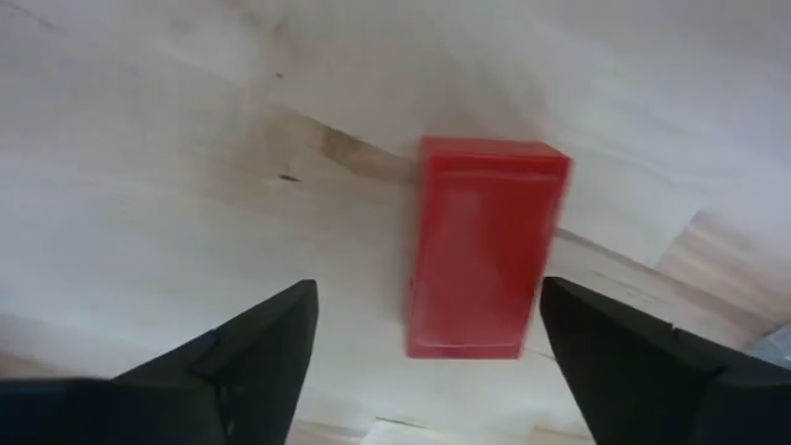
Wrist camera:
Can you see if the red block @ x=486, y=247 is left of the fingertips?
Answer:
No.
